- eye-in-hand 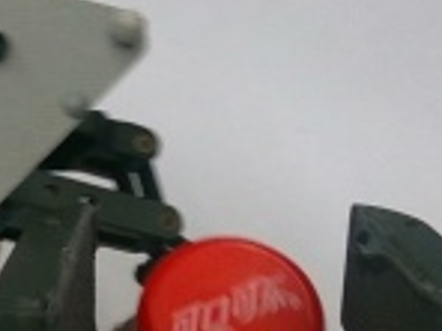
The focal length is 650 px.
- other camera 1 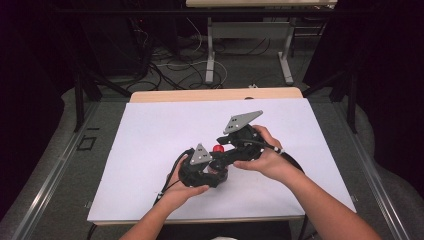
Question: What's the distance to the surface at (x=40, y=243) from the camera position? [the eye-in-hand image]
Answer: 10.2 cm

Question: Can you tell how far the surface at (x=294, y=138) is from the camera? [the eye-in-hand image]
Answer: 37.2 cm

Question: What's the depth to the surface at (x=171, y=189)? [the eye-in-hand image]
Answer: 34.4 cm

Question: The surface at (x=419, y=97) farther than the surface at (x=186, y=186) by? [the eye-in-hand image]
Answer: 5.2 cm

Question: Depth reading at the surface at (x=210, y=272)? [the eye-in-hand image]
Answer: 9.1 cm

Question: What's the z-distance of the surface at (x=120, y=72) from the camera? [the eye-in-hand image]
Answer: 9.0 cm

